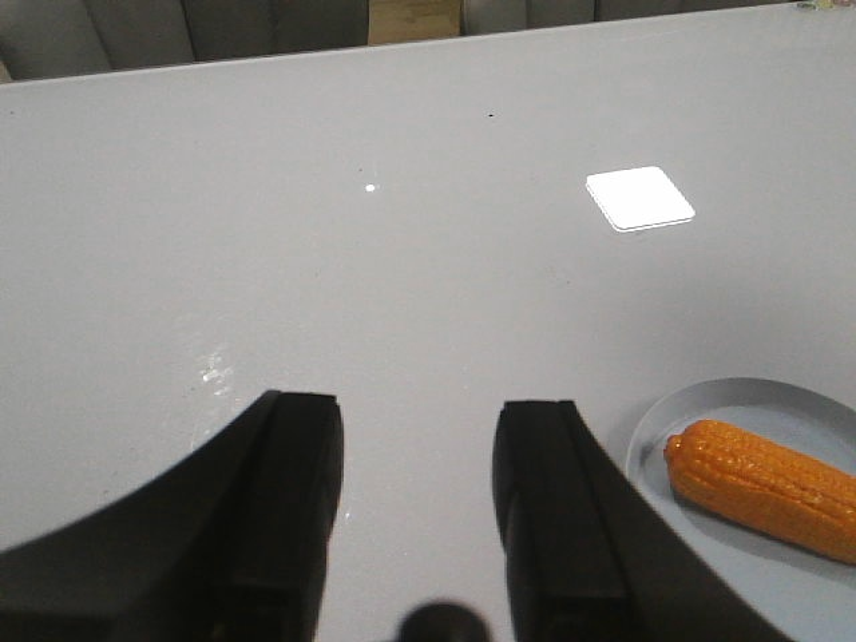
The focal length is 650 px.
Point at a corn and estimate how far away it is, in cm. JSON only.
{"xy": [756, 482], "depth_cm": 36.0}
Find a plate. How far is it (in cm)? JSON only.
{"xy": [804, 591], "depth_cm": 35.1}
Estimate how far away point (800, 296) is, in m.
0.509
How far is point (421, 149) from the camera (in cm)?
65.4
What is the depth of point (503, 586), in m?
0.354
